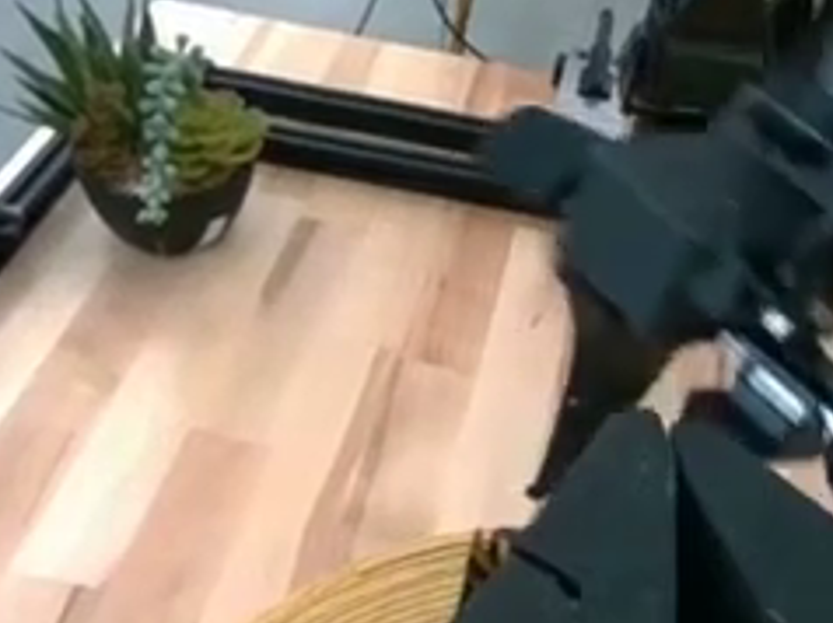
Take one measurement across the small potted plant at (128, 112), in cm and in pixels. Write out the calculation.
Physical size ~ 9.2 cm
Edge pixels: (75, 166), (194, 47)
Size in pixels = sqrt((194 - 75)**2 + (166 - 47)**2) = 168 px
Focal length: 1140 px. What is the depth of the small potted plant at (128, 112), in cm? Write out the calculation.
Distance from the camera = focal length * physical size / size in pixels = 1140 * 9.2 / 168 = 62.4 cm
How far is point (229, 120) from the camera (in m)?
0.647
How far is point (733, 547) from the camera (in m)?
0.079
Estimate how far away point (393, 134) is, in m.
0.772
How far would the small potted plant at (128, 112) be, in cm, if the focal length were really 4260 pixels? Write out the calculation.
Distance from the camera = focal length * physical size / size in pixels = 4260 * 9.2 / 168 = 233.3 cm
